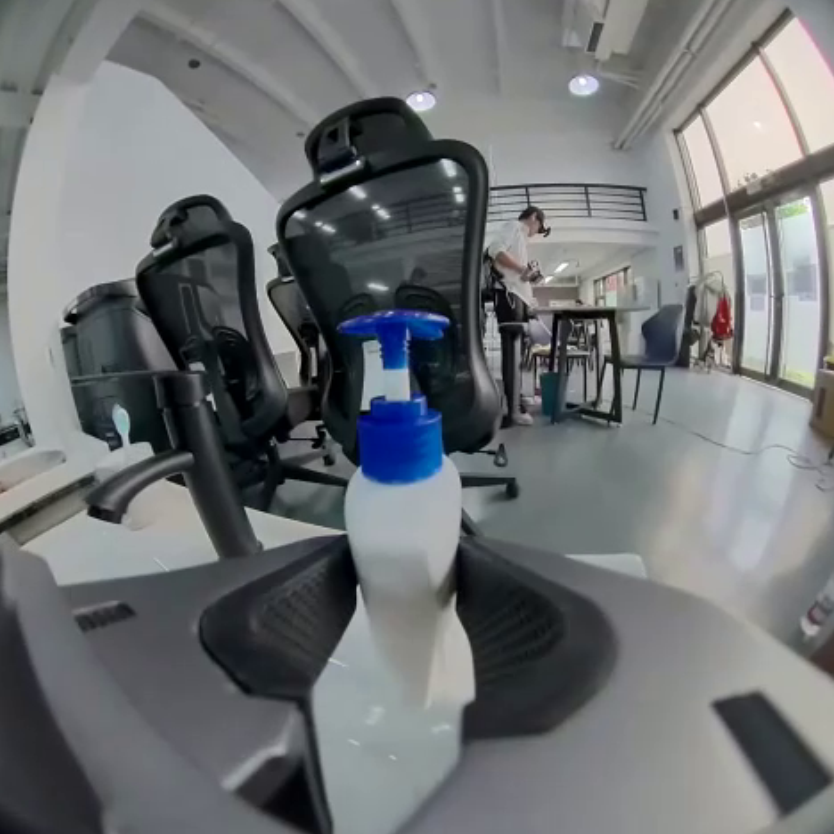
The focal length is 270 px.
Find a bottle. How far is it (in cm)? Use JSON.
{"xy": [405, 489], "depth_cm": 9.1}
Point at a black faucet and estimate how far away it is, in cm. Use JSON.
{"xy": [182, 391], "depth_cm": 16.1}
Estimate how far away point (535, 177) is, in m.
3.943
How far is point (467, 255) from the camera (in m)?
0.465
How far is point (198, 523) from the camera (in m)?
0.266
